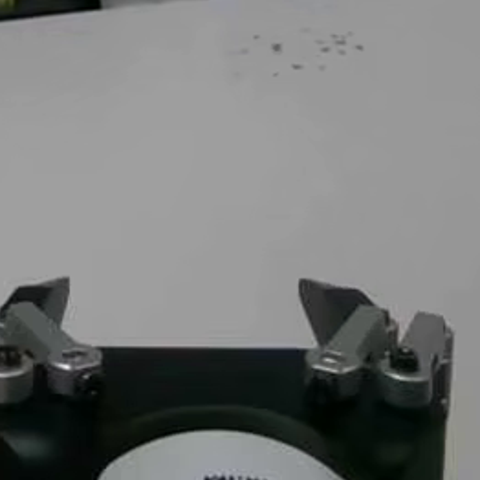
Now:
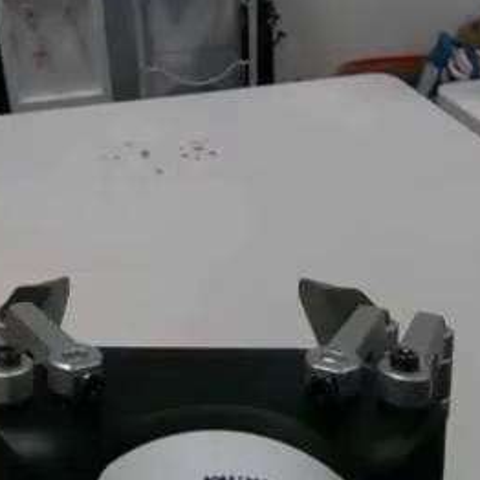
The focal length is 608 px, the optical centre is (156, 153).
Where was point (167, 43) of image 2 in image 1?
out of view
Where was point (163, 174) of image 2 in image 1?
[299, 69]
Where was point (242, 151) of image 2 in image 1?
[392, 44]
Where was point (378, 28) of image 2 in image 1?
out of view
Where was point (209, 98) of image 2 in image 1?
out of view
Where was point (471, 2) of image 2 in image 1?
out of view
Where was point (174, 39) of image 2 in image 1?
out of view
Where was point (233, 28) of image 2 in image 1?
out of view
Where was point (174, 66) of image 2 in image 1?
out of view
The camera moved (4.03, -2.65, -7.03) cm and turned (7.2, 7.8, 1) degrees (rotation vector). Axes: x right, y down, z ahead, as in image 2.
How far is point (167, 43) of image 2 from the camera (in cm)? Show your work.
Match in image 1: out of view, so can't triangulate
Depth by eye ~ 206.9 cm
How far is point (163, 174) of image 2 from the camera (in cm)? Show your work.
Match in image 1: (299, 69)
Lens distortion: small
Without the rotation = (299, 69) rotated by (-7.2, -7.8, -1) degrees = (212, 145)
Shift in x = 212 - 163 = 49 px
Pixels from centre = 212 - 156 = 56 px
Depth = (focal length * move right - pixels from centre * move ahead) / shift = (608 * 4.03 - 56 * (-7.03)) / 49 = (2450.24 - (-393.68)) / 49 = 2843.92 / 49 = 58.0 cm
